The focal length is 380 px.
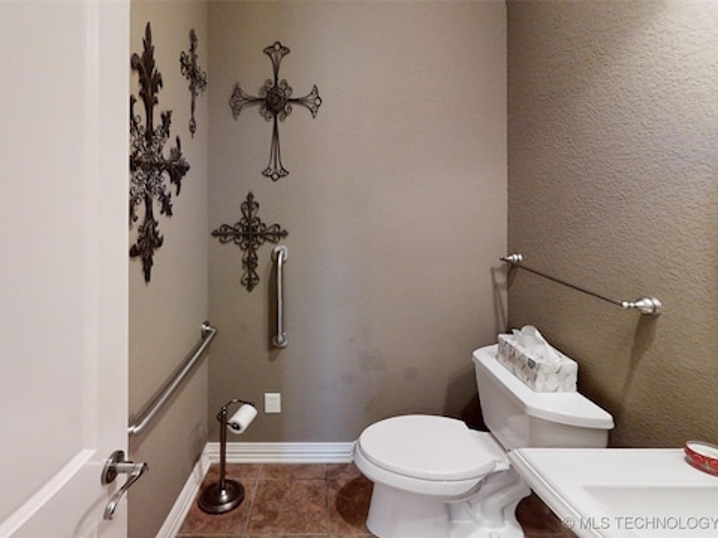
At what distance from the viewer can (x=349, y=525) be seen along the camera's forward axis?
1565 millimetres

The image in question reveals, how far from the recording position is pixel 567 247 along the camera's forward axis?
1.54m

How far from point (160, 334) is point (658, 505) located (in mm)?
1420

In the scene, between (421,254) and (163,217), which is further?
(421,254)

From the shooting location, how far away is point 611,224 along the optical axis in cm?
133

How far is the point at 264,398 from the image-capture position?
194 cm

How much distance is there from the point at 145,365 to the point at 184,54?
4.11 feet

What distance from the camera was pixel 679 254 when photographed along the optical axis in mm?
1114

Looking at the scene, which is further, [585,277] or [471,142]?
[471,142]

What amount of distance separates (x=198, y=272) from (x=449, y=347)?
51.6 inches

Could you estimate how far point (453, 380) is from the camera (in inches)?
79.8

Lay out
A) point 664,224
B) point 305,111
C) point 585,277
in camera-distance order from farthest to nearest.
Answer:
1. point 305,111
2. point 585,277
3. point 664,224

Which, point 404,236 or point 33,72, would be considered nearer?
point 33,72

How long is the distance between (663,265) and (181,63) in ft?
5.84

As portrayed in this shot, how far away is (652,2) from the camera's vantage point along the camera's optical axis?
47.6 inches

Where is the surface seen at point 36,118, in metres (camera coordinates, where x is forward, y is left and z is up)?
(0.46, 0.44, 0.20)

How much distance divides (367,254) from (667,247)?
44.8 inches

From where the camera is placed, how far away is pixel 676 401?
1131 mm

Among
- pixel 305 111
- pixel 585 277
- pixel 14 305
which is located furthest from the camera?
pixel 305 111

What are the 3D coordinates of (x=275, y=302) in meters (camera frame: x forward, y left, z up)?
(1.91, 0.44, -0.17)

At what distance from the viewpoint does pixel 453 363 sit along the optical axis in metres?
2.02

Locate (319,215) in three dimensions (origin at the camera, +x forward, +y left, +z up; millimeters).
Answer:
(1919, 214, 271)

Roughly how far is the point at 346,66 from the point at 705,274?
162 centimetres
